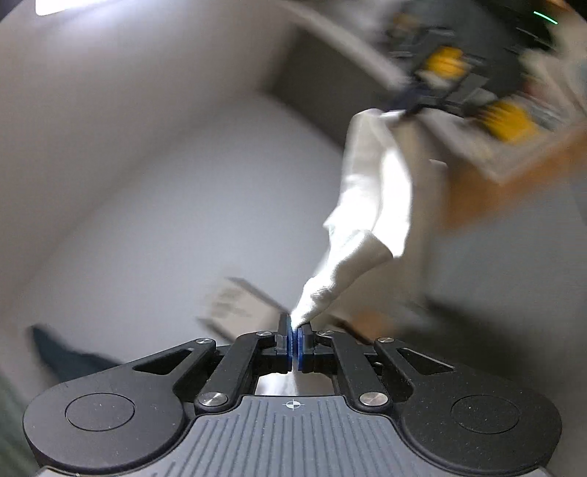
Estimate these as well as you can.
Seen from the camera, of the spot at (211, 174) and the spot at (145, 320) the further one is the spot at (211, 174).
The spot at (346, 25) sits 1.45 metres from the camera.
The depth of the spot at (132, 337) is 1.45 metres.
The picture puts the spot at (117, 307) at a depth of 1.47 metres.
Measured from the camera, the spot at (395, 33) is 1.34 metres away.
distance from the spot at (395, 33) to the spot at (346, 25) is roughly 0.37 metres
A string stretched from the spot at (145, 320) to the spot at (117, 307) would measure 0.21 metres.
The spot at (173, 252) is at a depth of 1.75 metres.
